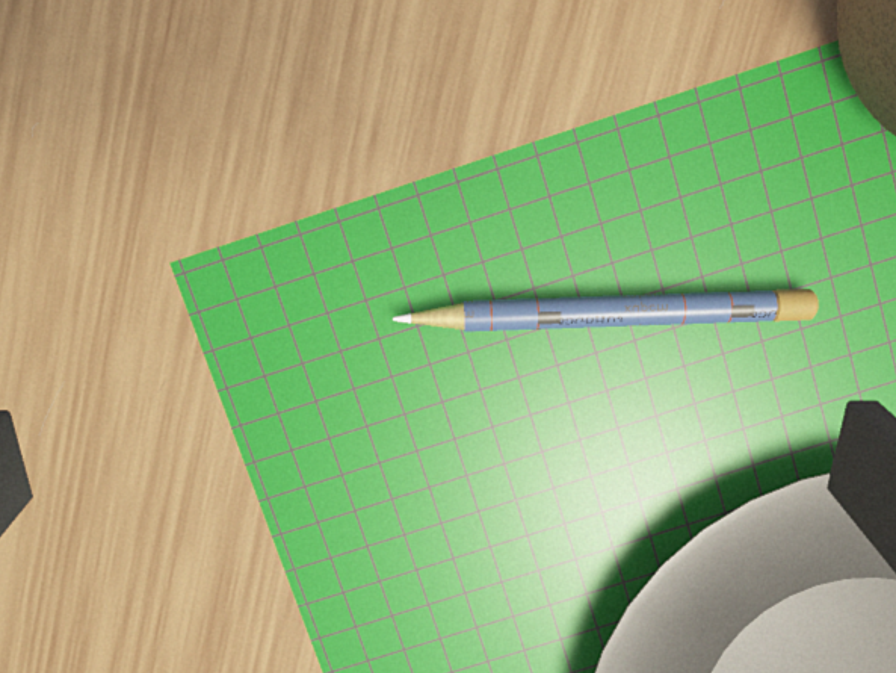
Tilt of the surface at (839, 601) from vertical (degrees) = 90
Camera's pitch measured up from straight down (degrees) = 7
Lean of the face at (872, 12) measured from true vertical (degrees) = 5
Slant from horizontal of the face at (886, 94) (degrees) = 82
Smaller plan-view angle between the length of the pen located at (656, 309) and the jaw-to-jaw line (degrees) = 1
